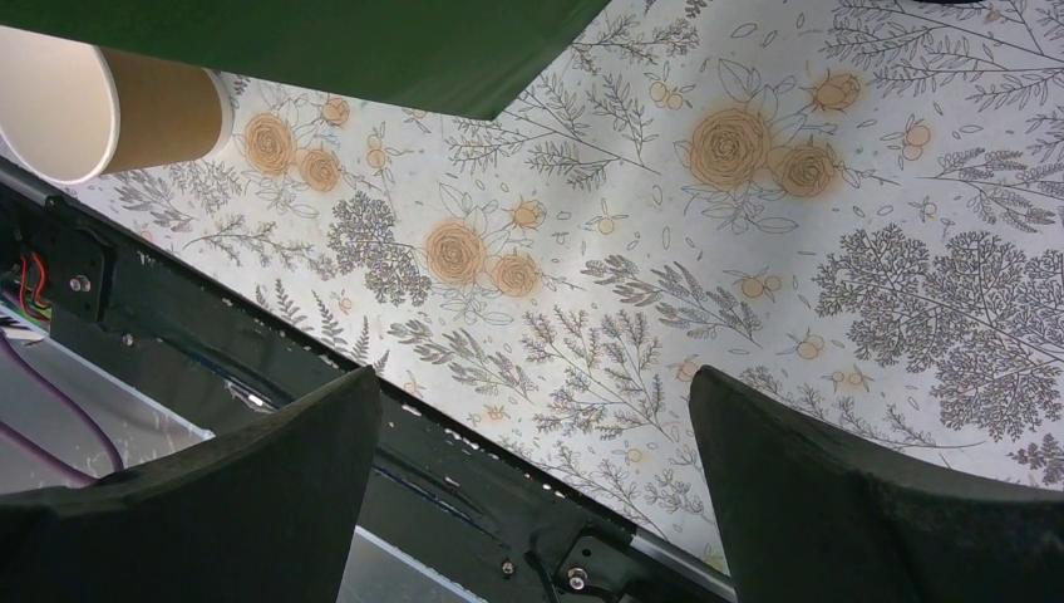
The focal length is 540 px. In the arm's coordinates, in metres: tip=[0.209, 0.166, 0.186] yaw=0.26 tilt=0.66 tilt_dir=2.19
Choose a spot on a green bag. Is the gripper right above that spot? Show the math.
Green bag: pixel (433, 55)
Going straight down, the gripper lands at: (621, 259)
Error right in the image ≈ -0.053 m
Error up in the image ≈ 0.094 m
Image right, in the arm's axes = (cos(yaw), sin(yaw)) = (cos(0.26), sin(0.26)) = (0.966, 0.257)
Image up, in the arm's axes = (-sin(yaw), cos(yaw)) = (-0.257, 0.966)
Move = error right × image right + error up × image up = -0.053 × (0.966, 0.257) + 0.094 × (-0.257, 0.966) = (-0.075, 0.077) m
New position = tip + move = (0.209, 0.166) + (-0.075, 0.077) = (0.134, 0.243) m
Distance to move = √((-0.075)² + 0.077²) = 0.107 m
Lined up (within 0.02 m)? 0.107 ≥ 0.02, so no
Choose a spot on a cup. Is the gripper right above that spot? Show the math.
Cup: pixel (108, 112)
Going straight down, the gripper lands at: (621, 259)
Error right in the image ≈ -0.251 m
Error up in the image ≈ 0.083 m
Image right, in the arm's axes = (cos(yaw), sin(yaw)) = (cos(0.26), sin(0.26)) = (0.966, 0.257)
Image up, in the arm's axes = (-sin(yaw), cos(yaw)) = (-0.257, 0.966)
Move = error right × image right + error up × image up = -0.251 × (0.966, 0.257) + 0.083 × (-0.257, 0.966) = (-0.264, 0.016) m
New position = tip + move = (0.209, 0.166) + (-0.264, 0.016) = (-0.055, 0.182) m
Distance to move = √((-0.264)² + 0.016²) = 0.264 m
Lined up (within 0.02 m)? 0.264 ≥ 0.02, so no
